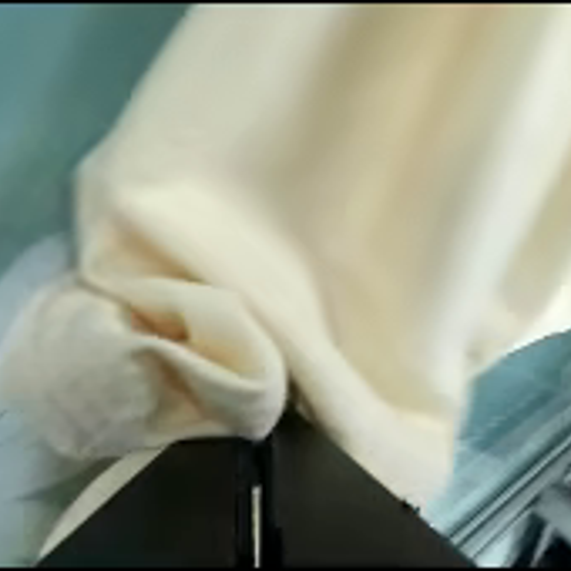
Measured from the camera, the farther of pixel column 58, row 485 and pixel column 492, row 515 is pixel column 492, row 515.
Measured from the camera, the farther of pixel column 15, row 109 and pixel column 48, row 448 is pixel column 48, row 448.
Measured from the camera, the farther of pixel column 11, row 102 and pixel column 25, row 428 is pixel column 25, row 428.
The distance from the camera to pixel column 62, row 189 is 172 millimetres.
